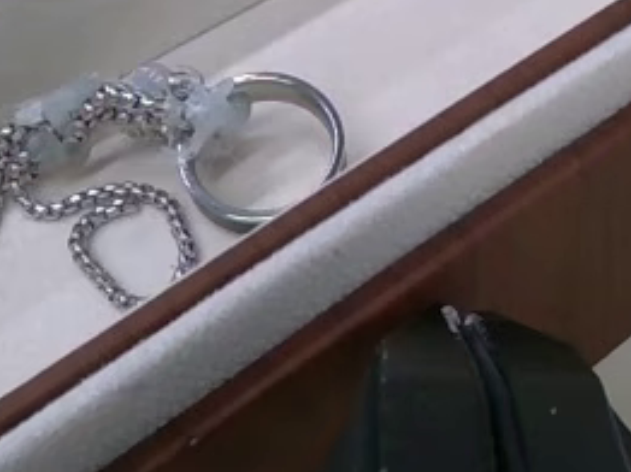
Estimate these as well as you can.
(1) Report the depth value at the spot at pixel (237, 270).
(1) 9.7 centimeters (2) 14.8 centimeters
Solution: (1) 9.7 centimeters
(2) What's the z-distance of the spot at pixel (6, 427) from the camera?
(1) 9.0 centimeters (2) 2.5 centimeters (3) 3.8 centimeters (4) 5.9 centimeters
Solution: (1) 9.0 centimeters
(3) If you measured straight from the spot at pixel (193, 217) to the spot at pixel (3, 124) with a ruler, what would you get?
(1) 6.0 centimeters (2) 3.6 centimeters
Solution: (2) 3.6 centimeters
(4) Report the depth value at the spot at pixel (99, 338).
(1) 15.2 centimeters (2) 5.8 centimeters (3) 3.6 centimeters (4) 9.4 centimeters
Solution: (4) 9.4 centimeters
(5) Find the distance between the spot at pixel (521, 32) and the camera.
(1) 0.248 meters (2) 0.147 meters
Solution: (2) 0.147 meters
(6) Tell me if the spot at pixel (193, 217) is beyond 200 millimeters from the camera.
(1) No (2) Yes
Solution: (1) No
